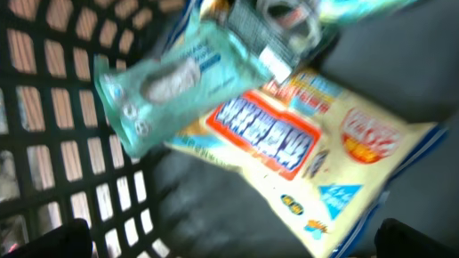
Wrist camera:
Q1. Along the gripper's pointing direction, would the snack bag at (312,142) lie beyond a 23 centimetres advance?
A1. No

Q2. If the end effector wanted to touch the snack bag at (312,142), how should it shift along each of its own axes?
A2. 5.9 centimetres right, then 2.3 centimetres down, then 10.9 centimetres forward

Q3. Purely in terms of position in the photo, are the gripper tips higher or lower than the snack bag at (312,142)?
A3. Lower

